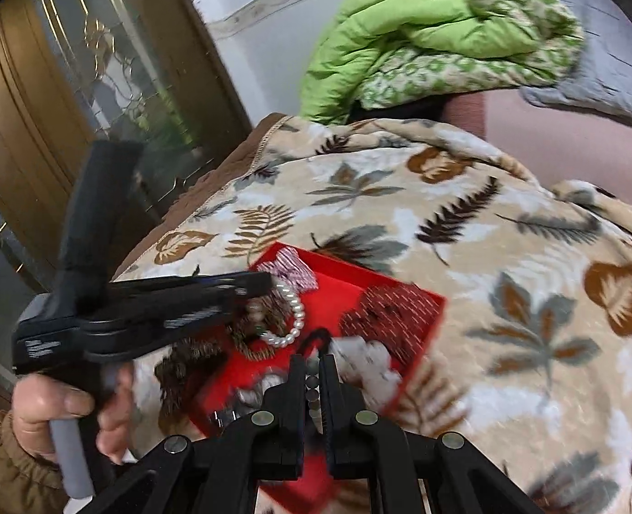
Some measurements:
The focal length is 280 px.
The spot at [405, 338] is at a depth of 226 millimetres.
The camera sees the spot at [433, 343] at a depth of 250 millimetres.
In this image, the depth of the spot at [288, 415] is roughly 76 millimetres.
